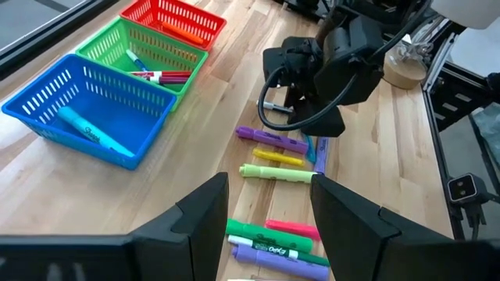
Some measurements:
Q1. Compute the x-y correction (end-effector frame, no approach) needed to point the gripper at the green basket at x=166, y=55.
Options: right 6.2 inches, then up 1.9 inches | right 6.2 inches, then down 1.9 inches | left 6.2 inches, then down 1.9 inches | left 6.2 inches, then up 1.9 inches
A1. left 6.2 inches, then up 1.9 inches

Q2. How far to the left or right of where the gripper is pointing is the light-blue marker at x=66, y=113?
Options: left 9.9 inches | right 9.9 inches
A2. left 9.9 inches

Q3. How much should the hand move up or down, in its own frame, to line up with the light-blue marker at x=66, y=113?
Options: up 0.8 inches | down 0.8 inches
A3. down 0.8 inches

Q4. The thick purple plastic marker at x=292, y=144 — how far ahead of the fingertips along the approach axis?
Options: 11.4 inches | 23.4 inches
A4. 11.4 inches

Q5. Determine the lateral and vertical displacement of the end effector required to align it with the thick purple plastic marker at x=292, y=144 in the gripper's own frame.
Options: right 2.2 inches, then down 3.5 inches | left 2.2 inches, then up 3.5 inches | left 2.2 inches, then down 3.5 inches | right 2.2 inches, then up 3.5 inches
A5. right 2.2 inches, then down 3.5 inches

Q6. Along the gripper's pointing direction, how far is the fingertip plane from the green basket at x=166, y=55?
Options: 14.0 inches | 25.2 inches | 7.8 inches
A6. 14.0 inches

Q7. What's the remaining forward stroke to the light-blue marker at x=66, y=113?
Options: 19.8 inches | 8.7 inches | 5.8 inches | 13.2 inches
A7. 8.7 inches

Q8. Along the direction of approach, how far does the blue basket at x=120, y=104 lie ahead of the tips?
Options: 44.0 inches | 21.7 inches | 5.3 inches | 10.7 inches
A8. 10.7 inches

